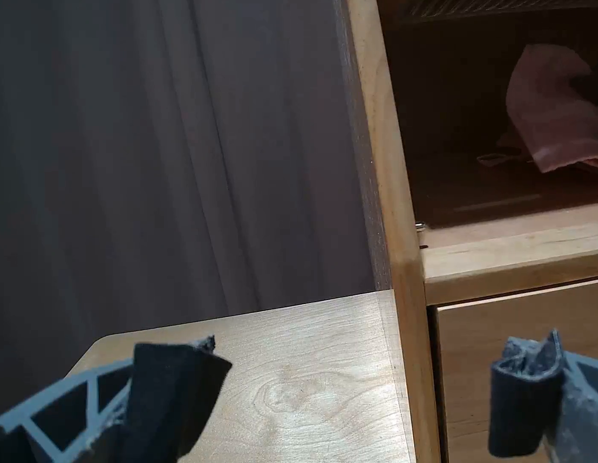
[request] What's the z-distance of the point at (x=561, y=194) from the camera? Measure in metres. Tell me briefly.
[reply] In camera coordinates, the point at (x=561, y=194) has a depth of 0.256 metres.
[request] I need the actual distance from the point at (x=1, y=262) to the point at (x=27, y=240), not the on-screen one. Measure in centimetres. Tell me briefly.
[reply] The distance of the point at (x=1, y=262) from the point at (x=27, y=240) is about 12.8 centimetres.
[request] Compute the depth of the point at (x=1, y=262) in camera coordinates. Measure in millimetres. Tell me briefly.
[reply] Along the camera's viewing axis, the point at (x=1, y=262) is 1200 millimetres out.
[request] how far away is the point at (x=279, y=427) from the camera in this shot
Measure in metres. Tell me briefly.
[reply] From the viewpoint of this photo, the point at (x=279, y=427) is 0.351 metres away.
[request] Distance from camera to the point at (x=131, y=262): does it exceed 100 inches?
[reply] No.
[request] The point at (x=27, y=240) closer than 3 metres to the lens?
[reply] Yes.
